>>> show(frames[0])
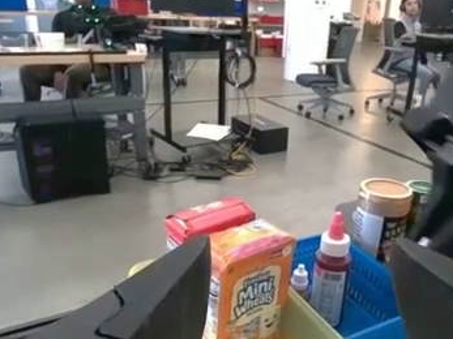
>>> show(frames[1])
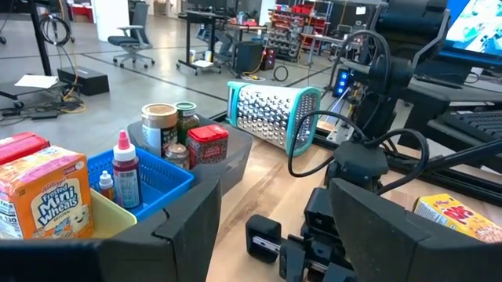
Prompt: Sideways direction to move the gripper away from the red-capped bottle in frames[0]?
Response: Left

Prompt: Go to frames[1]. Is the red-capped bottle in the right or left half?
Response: Left

